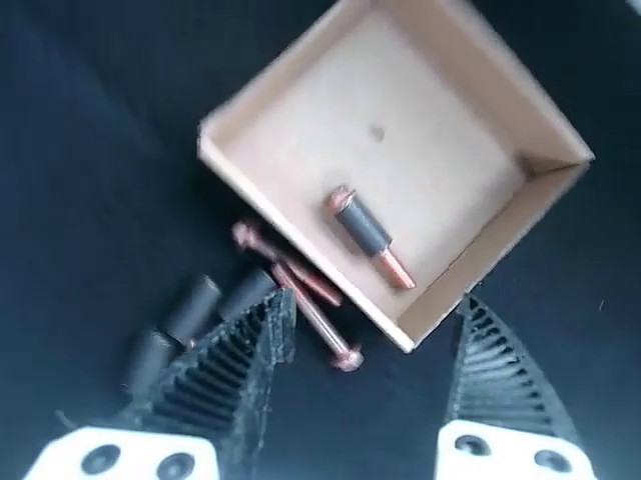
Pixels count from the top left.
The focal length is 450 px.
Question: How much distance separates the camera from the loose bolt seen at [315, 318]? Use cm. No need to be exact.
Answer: 27 centimeters

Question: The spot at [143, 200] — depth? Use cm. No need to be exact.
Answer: 26 centimeters

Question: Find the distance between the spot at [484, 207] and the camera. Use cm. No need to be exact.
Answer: 29 centimeters

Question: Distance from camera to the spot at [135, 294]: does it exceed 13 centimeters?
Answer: yes

